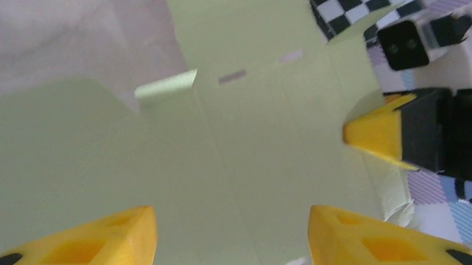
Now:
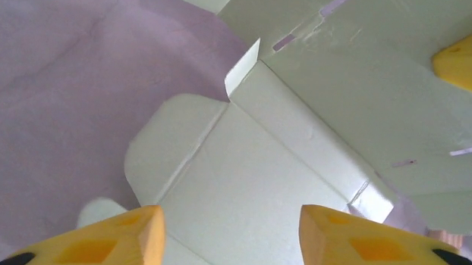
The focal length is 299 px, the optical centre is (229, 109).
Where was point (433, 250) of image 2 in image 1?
on the gripper
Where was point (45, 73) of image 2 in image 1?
[26, 58]
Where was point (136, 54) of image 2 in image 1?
[117, 58]
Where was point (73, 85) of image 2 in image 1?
[53, 77]
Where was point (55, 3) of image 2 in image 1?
out of view
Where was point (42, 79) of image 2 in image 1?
[22, 63]
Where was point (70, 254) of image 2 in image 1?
on the gripper
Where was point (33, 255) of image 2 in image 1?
on the gripper
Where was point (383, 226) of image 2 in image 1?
on the gripper
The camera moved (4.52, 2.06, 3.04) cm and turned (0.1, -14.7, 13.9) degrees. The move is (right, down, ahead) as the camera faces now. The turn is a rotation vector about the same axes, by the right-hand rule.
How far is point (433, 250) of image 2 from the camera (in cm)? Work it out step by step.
Match in image 1: it moves with the camera, so can't triangulate
Depth by eye ≈ 6.3 cm
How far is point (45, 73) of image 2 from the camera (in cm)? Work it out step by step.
Match in image 1: (26, 58)
Lens distortion: small
With the camera's turn undone = (26, 58) rotated by (-0.1, 14.7, -13.9) degrees = (118, 100)
Shift in x = 118 - 45 = 73 px
Pixels from centre = 118 - 229 = -111 px
Depth = (focal length × move right - pixels from centre × move ahead) / shift = (299 × 4.52 - (-111) × 3.04) / 73 = (1351.48 - (-337.44)) / 73 = 1688.92 / 73 = 23.1 cm
